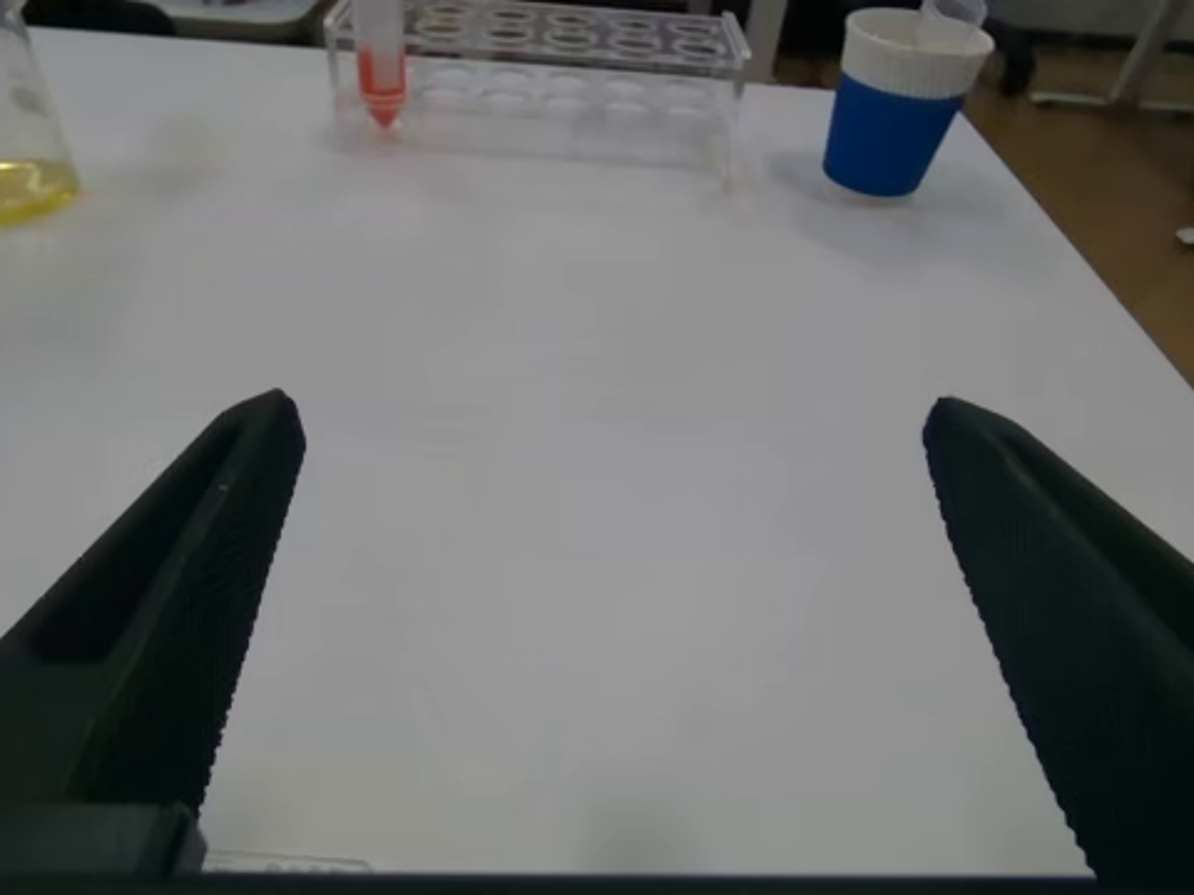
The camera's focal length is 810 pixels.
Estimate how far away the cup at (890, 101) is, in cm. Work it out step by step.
Actual size ~ 6.6 cm
Opposite edges: (837, 93), (957, 113)
Apparent size = sqrt((957 - 837)**2 + (113 - 93)**2) = 122 px
Depth = focal length * actual size / apparent size = 810 * 6.6 / 122 = 43.8 cm
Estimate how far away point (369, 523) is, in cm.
28.6
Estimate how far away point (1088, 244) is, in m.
1.99
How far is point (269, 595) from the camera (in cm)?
26.2
